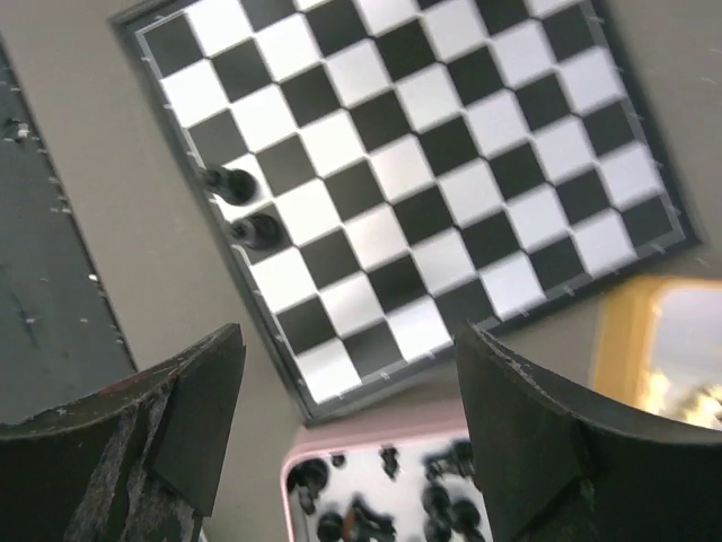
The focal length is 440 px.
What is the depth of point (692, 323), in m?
0.33
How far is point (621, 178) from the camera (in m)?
0.31
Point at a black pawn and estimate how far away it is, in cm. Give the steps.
Location: (234, 185)
Edge pixels: (227, 203), (231, 169)
Size in the image = sqrt((231 - 227)^2 + (203 - 169)^2) = 34 px
Actual size: about 2.2 cm
Depth = focal length * actual size / size in the image = 440 * 2.2 / 34 = 28.5 cm
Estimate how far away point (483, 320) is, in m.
0.31
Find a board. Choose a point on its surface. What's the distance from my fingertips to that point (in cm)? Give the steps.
Where the fingertips would meet: at (349, 334), depth: about 14.9 cm
Board: at (457, 160), depth: about 30.5 cm
Forward = object depth - fingertip depth = 30.5 - 14.9 = 15.6 cm
Right of the fingertips: about 7.0 cm
Down from the fingertips: about -9.9 cm
Distance = sqrt(forward^2 + right^2 + down^2) = sqrt(15.6^2 + 7.0^2 + (-9.9)^2) = 19.8 cm
